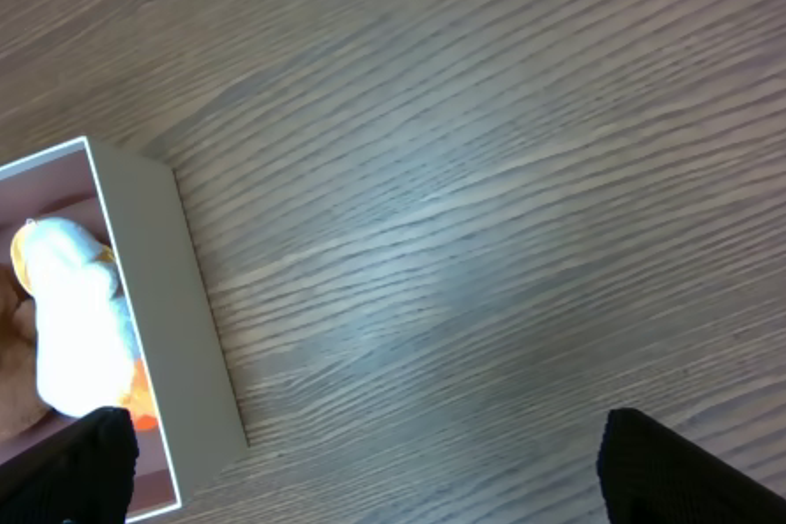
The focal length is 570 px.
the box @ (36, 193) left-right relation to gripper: left
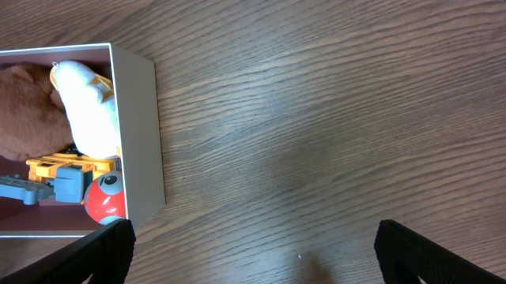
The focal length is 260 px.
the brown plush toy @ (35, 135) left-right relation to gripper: left
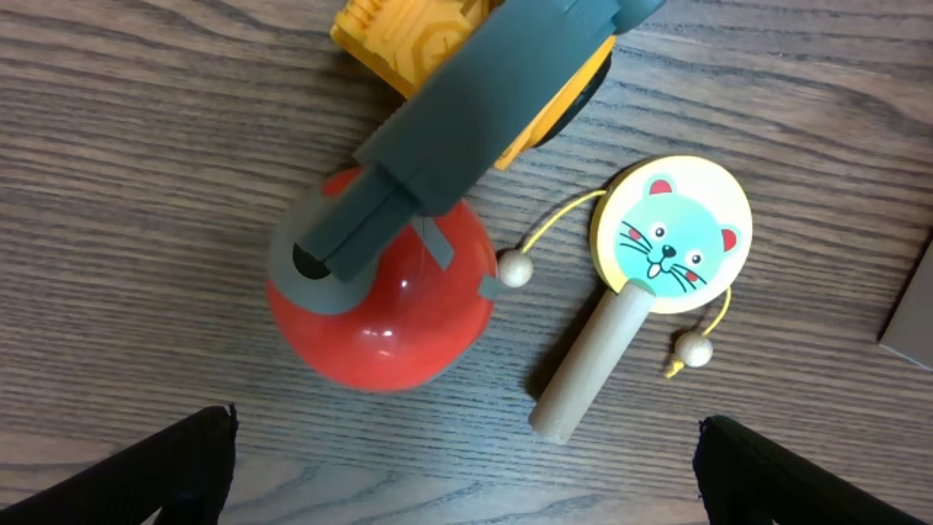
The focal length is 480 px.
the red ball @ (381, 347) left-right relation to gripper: left
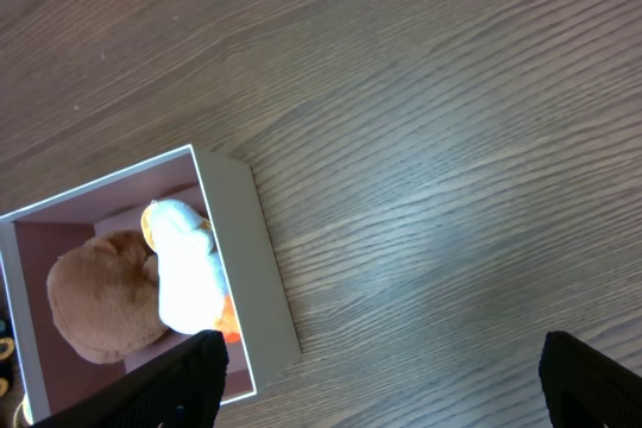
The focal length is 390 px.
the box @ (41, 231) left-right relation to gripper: left
